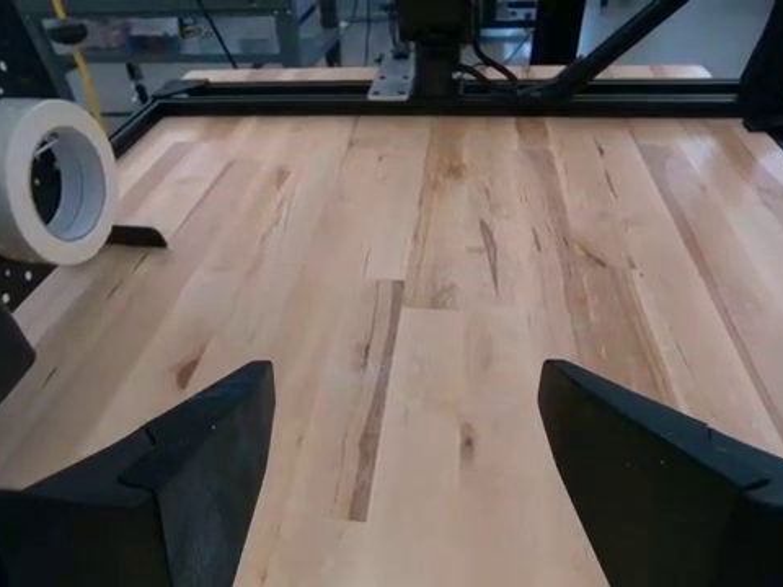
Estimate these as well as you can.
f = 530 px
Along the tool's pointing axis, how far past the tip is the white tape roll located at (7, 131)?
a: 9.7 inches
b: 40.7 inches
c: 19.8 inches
a
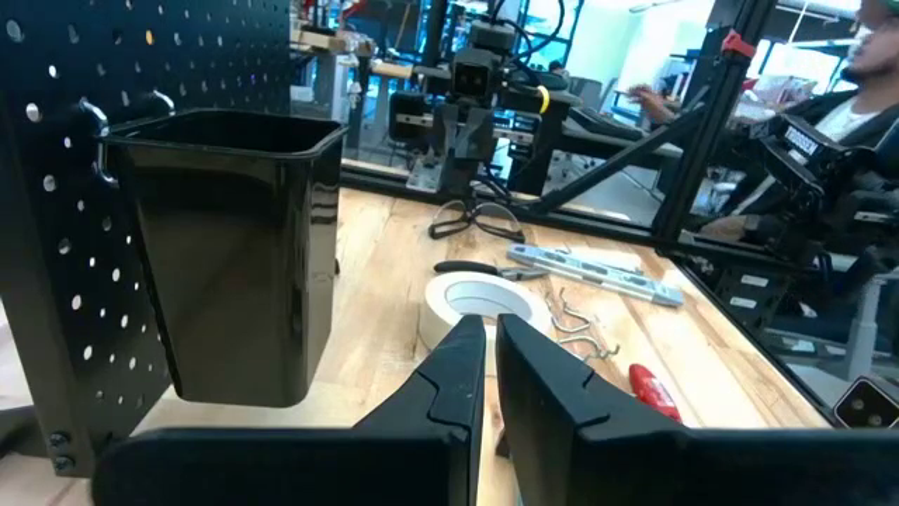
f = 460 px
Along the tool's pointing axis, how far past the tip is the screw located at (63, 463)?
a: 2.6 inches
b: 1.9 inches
a
